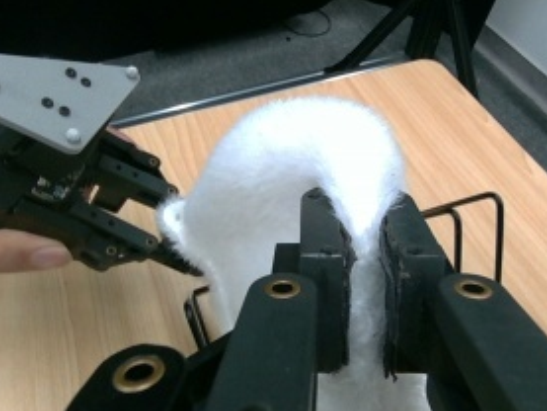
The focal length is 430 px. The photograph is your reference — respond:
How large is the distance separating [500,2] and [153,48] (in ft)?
3.971

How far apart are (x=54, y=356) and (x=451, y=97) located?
484 millimetres

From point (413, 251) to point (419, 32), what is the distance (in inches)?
60.59

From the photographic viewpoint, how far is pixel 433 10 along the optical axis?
4.362 ft

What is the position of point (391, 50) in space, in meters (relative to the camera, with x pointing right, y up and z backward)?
(0.456, 0.597, -1.598)

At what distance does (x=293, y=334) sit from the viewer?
0.059 m

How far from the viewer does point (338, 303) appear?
80 millimetres

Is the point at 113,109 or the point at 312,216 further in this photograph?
the point at 113,109

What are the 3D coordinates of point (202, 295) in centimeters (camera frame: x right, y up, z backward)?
(-5.7, -7.4, -36.2)

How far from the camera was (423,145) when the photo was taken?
46.0cm

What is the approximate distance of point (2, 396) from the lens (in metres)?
0.323

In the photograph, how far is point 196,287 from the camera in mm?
367

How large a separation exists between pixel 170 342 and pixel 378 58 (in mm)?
1453

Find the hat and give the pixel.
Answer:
[285, 164]

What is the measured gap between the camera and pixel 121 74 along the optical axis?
0.698ft

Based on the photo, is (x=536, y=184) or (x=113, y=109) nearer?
(x=113, y=109)

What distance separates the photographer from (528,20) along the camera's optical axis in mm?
1342

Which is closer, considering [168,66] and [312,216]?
[312,216]
